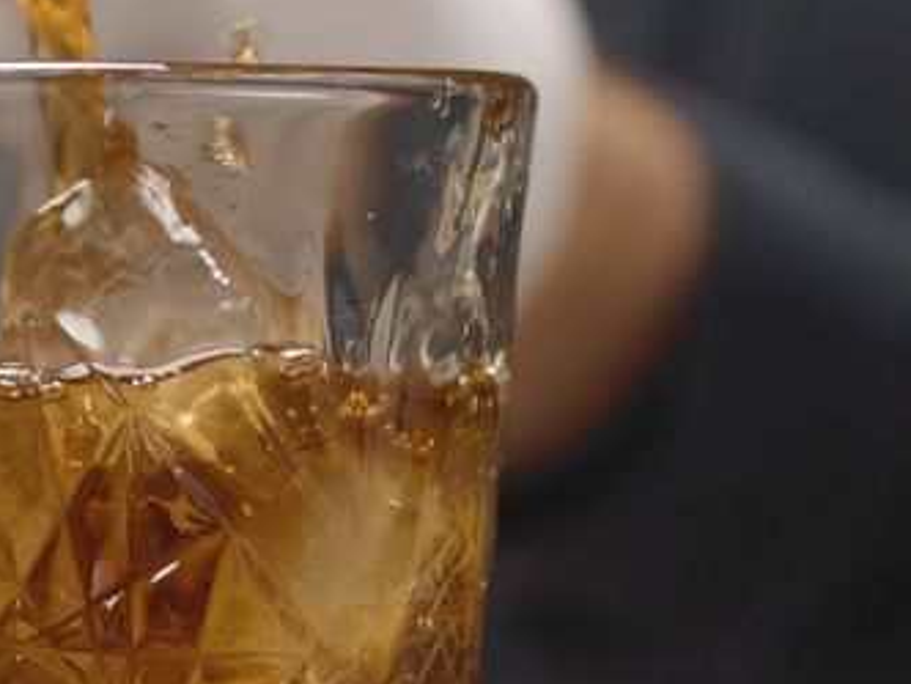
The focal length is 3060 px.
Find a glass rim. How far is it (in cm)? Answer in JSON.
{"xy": [163, 70], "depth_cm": 32.1}
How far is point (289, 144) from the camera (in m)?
0.328
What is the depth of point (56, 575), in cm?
33.7
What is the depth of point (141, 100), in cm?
32.5
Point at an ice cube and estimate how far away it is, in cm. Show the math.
Location: (138, 278)
Edges: (6, 265), (308, 303)
Apparent size = √((308 - 6)² + (303 - 265)²) = 304 px
Real size ≈ 3.4 cm
Depth = focal length × real size / apparent size = 3060 × 3.4 / 304 = 34.2 cm
